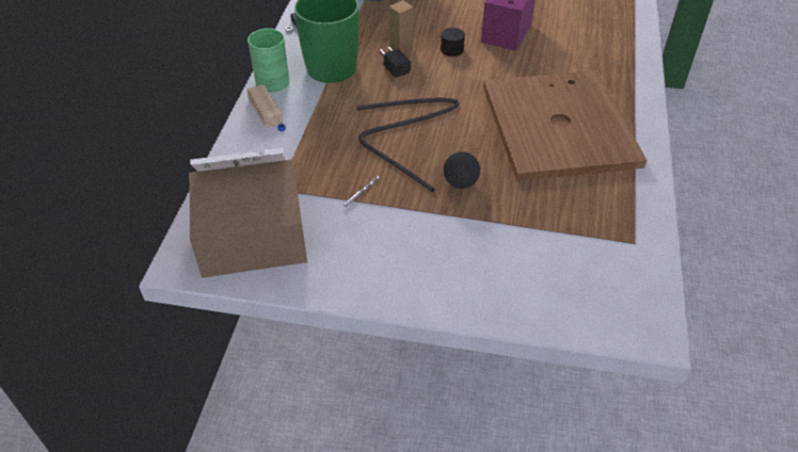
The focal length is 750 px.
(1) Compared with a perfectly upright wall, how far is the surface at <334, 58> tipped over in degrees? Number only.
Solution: 5
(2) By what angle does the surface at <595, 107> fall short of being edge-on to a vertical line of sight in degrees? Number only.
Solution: 90
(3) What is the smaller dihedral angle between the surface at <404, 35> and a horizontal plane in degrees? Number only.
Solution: 90
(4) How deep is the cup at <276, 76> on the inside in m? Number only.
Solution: 0.07
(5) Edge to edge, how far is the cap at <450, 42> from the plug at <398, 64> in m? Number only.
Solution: 0.06
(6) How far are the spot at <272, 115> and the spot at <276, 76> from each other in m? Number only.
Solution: 0.07
